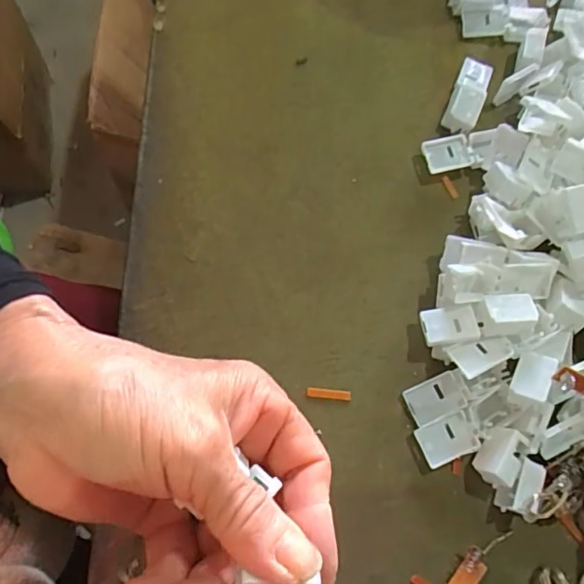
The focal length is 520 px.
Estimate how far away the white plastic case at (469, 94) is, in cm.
31.8
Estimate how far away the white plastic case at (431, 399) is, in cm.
26.3
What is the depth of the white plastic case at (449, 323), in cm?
26.4
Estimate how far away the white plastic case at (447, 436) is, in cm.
25.7
